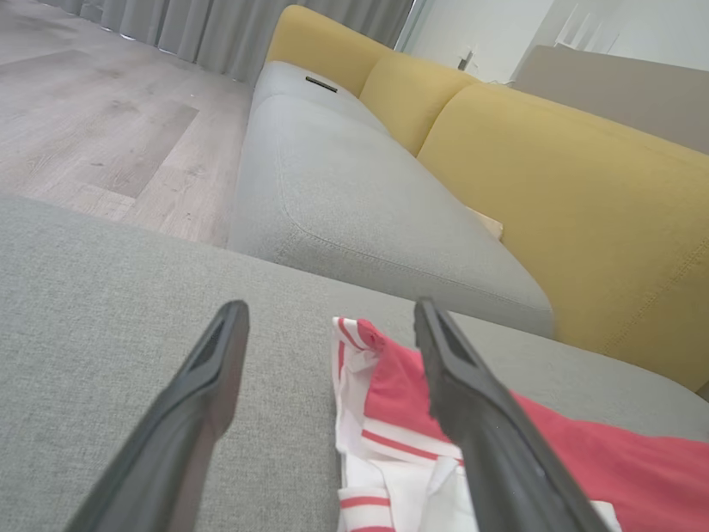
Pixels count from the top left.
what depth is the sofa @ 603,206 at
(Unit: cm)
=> 82.7
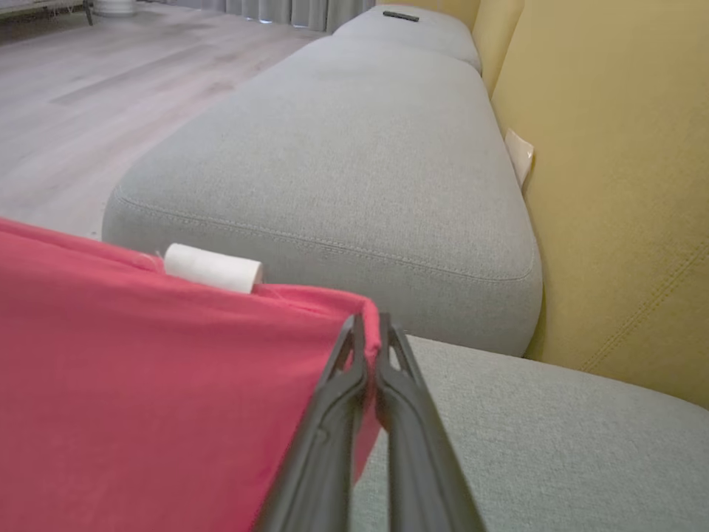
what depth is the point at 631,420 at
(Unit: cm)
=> 25.2
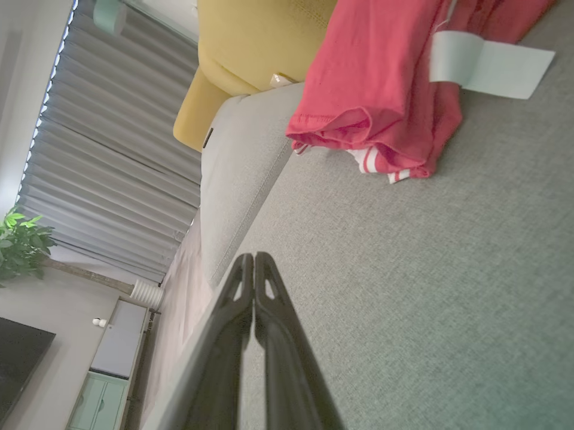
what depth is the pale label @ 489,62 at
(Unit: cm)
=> 17.3
